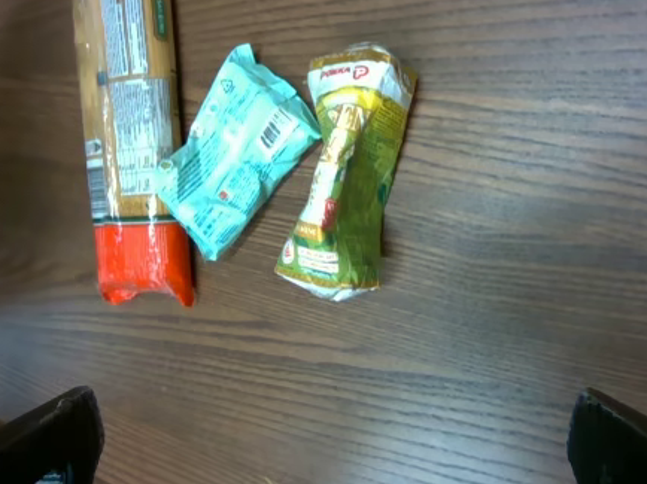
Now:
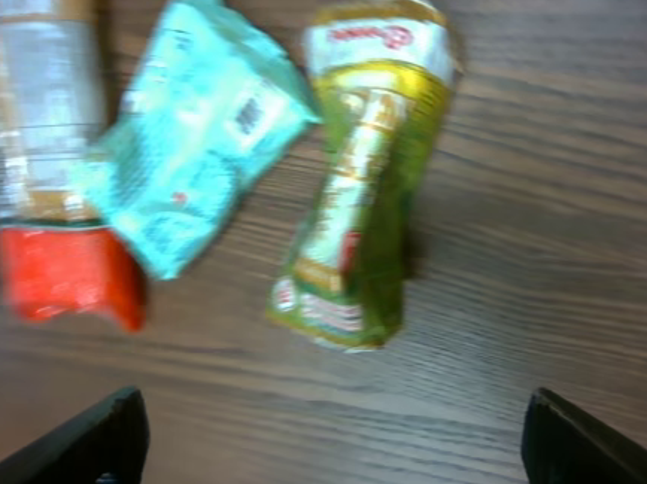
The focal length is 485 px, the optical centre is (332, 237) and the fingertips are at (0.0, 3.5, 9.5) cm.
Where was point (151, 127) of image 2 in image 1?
[204, 145]
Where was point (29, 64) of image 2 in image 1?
[129, 107]
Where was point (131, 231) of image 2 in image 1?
[187, 219]
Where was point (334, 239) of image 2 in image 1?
[317, 204]
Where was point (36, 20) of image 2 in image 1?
[136, 78]
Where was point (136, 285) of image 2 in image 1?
[190, 270]
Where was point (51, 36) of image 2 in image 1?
[145, 88]
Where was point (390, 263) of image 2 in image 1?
[366, 232]
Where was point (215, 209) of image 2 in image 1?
[247, 203]
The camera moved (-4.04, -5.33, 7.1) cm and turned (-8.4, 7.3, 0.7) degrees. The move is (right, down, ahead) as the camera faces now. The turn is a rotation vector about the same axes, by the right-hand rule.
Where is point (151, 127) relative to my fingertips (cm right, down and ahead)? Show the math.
In image 1: (204, 145)
Lens distortion: small
With the camera's turn undone = (204, 145) rotated by (8.4, -7.3, -0.7) degrees = (127, 65)
Disparity in y = 65 − 127 = -62 px
Pixels from centre = 65 − 237 = -172 px
Depth = (focal length × move down − pixels from centre × move ahead) / disparity = (485 × (-5.33) − (-172) × 7.1) / (-62) = (-2585.05 − (-1221.2)) / (-62) = -1363.85 / (-62) = 22.0 cm
Right of the camera = (x − centre x) × depth / focal length = (151 − 332) × 22.0 / 485 = -8.2 cm
Down from the camera = (y − centre y) × depth / focal length = (127 − 237) × 22.0 / 485 = -5.0 cm
Offset = (right, down, depth) − fingertips = (-8.2, -5.0, 22.0) − (0.0, 3.5, 9.5) = (-8.2, -8.5, 12.5) cm
Would closing now pinch that exact spot? no
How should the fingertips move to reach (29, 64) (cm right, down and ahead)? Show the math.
In image 1: (129, 107)
Lens distortion: small
With the camera's turn undone = (129, 107) rotated by (8.4, -7.3, -0.7) degrees = (36, 18)
Disparity in y = 18 − 64 = -46 px
Pixels from centre = 18 − 237 = -219 px
Depth = (focal length × move down − pixels from centre × move ahead) / disparity = (485 × (-5.33) − (-219) × 7.1) / (-46) = (-2585.05 − (-1554.9)) / (-46) = -1030.15 / (-46) = 22.4 cm
Right of the camera ≈ -14.2 cm
Down from the camera ≈ -8.0 cm
Offset = (right, down, depth) − fingertips = (-14.2, -8.0, 22.4) − (0.0, 3.5, 9.5) = (-14.2, -11.5, 12.9) cm
Would closing now pinch that exact spot? no
